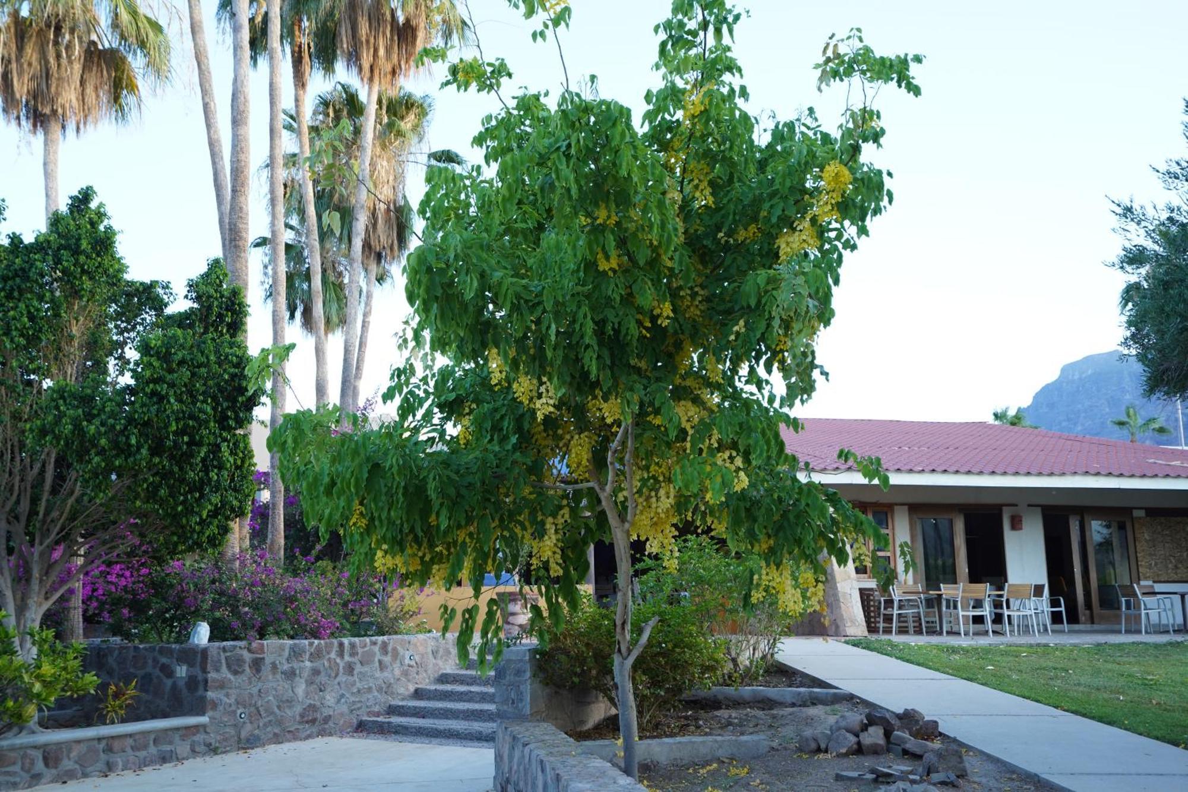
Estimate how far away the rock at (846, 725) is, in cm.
663.7
